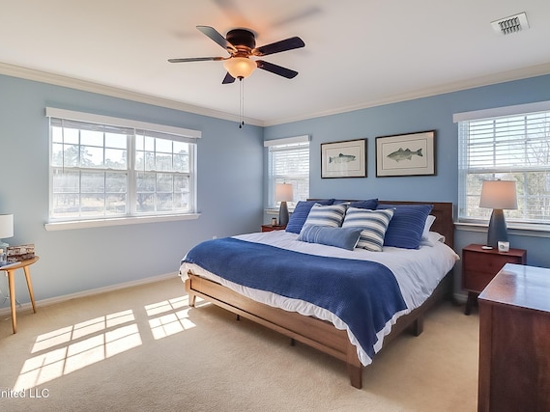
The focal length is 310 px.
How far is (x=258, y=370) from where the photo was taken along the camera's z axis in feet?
7.07

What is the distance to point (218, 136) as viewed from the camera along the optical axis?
15.9ft

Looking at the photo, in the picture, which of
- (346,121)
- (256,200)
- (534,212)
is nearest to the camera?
(534,212)

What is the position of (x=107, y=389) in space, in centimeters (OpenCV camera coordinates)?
(-106, 116, 193)

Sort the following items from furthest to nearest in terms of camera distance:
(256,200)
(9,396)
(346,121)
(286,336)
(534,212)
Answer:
(256,200) > (346,121) > (534,212) > (286,336) > (9,396)

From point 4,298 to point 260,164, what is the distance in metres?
3.87

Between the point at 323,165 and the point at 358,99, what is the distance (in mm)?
1079

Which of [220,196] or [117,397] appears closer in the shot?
[117,397]

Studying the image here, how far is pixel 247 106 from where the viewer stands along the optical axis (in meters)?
4.51

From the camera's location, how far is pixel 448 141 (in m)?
3.58

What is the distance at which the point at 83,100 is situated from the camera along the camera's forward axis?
3516 millimetres

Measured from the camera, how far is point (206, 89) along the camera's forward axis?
12.1 feet

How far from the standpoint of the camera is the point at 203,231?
15.5ft

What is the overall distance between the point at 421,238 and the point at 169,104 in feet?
11.8

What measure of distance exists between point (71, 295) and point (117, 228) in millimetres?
894

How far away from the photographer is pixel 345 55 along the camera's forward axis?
9.08ft

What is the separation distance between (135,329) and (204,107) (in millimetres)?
3141

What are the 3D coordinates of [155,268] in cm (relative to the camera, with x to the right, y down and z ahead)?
(-166, 87, 423)

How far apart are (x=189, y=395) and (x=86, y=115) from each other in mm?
3181

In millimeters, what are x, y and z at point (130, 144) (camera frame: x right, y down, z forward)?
(-1855, -795, 3944)

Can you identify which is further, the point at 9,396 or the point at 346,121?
the point at 346,121

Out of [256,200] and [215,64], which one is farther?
[256,200]

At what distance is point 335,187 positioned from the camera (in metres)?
4.64
